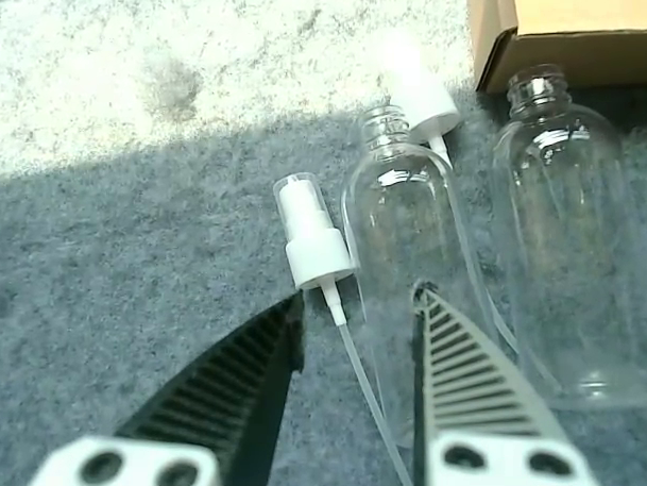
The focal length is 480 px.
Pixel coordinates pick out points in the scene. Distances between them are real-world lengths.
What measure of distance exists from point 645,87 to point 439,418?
16.4 cm

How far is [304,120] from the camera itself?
19.8cm

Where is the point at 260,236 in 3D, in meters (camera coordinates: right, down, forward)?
(-0.025, -0.003, 0.193)

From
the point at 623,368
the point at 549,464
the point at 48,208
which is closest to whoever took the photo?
the point at 549,464

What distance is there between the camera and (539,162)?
184mm

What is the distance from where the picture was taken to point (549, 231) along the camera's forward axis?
180 mm

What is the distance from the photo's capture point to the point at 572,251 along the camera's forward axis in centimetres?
17.8

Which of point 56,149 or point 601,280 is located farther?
point 56,149

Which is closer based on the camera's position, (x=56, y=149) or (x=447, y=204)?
(x=447, y=204)

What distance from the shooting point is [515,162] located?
0.17 metres

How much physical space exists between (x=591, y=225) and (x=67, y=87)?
0.23 m

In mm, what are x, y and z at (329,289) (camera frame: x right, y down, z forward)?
(2, 17, 174)

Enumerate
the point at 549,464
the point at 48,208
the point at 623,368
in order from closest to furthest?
the point at 549,464 → the point at 623,368 → the point at 48,208

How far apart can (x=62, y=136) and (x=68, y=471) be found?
0.18 meters

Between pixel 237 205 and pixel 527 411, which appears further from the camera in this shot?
pixel 237 205

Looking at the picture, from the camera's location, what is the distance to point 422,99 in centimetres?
17.4

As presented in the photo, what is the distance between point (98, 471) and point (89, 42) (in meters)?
0.20

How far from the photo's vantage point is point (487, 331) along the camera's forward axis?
0.580 feet

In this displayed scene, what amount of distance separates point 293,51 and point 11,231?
5.68 inches

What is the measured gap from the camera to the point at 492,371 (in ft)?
0.34

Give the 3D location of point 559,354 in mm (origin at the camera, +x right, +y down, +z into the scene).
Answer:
(84, 40, 173)

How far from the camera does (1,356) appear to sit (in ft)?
0.65

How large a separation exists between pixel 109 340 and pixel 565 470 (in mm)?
171
